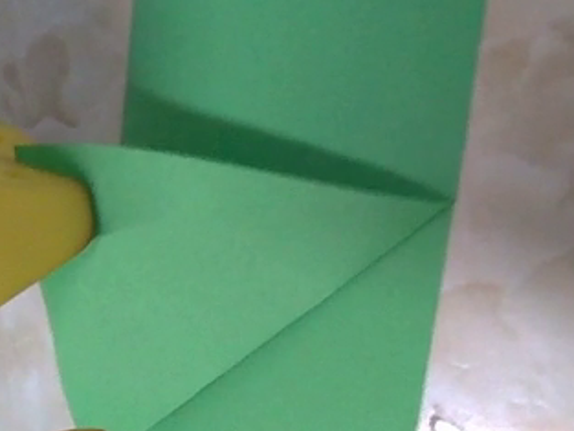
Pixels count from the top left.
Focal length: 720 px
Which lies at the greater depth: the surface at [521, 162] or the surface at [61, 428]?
the surface at [61, 428]
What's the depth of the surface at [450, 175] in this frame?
12.3 cm
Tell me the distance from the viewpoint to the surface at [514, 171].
11.4 cm
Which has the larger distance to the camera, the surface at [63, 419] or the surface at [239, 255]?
the surface at [63, 419]
